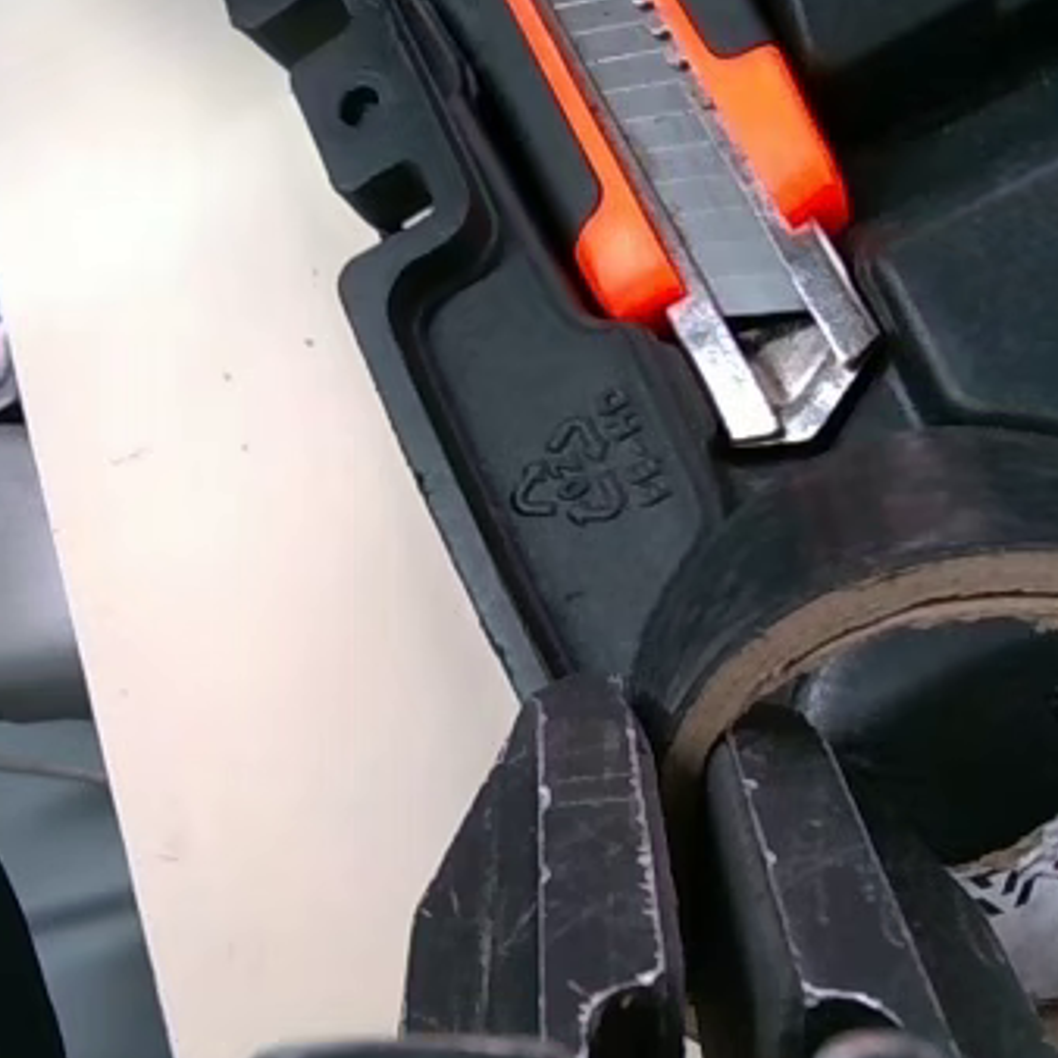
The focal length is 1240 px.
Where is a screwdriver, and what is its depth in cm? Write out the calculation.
Location: (630, 64)
Edge pixels: (556, 220), (795, 84)
Apparent size = √((795 - 556)² + (220 - 84)²) = 275 px
Physical size ≈ 2.9 cm
Distance = focal length · physical size / apparent size = 1240 · 2.9 / 275 = 13.1 cm
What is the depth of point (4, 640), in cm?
36.1
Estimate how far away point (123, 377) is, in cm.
18.0
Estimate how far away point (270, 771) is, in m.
0.161
